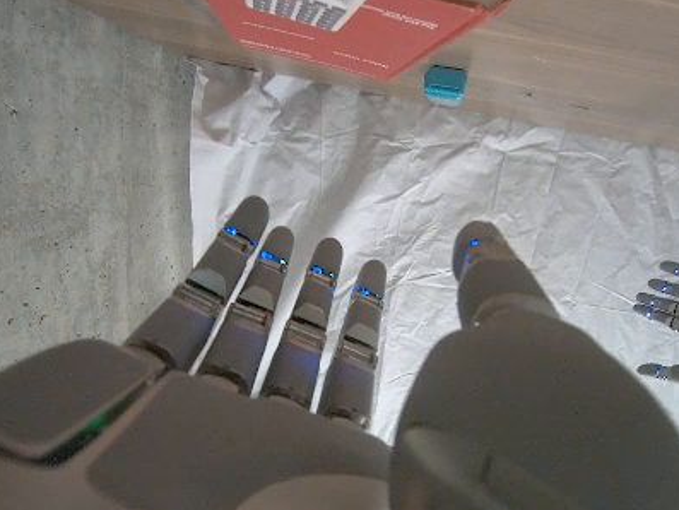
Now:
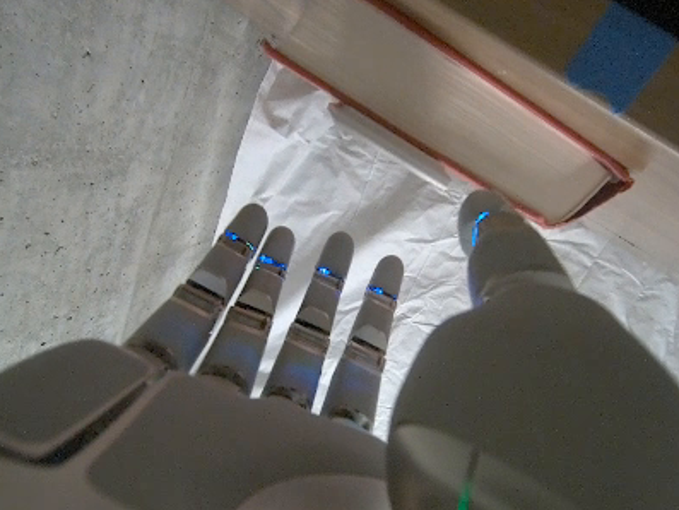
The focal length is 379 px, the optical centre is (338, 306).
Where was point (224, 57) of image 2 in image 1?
[149, 90]
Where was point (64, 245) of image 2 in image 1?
[46, 313]
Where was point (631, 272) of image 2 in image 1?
[596, 152]
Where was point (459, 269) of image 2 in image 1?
[435, 212]
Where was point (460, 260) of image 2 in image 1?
[433, 203]
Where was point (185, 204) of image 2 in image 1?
[155, 247]
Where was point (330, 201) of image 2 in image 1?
[293, 194]
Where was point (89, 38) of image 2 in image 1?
[11, 95]
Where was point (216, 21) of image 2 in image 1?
[130, 55]
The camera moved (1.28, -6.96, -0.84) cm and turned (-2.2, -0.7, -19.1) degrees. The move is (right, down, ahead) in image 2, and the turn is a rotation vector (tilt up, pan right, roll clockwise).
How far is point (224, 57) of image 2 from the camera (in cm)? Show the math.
Match in image 1: (149, 90)
Lens distortion: small, but non-square pixels can throw off triangulation
Estimated depth ≈ 74.5 cm
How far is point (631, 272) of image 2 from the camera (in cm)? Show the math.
Match in image 1: (596, 152)
Lens distortion: small, but non-square pixels can throw off triangulation
Estimated depth ≈ 80.7 cm
